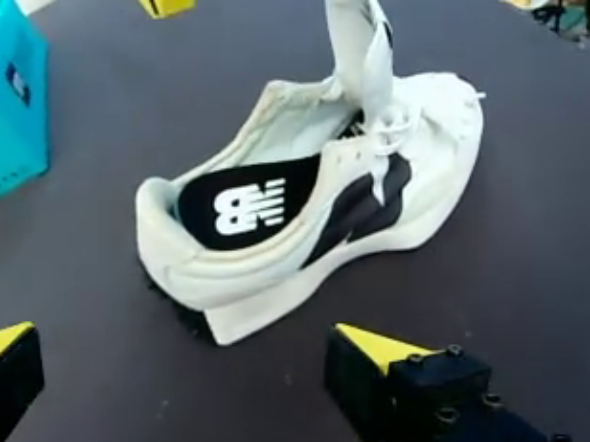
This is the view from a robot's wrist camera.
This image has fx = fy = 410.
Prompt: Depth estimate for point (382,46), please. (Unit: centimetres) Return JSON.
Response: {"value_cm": 18.1}

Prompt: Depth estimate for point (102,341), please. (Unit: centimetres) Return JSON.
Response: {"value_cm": 28.1}

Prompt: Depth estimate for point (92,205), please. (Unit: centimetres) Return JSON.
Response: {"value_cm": 35.9}

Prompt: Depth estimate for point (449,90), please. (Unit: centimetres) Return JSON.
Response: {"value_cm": 28.7}

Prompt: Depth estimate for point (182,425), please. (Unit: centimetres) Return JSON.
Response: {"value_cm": 24.3}

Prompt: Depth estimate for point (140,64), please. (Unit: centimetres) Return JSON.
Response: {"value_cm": 48.6}

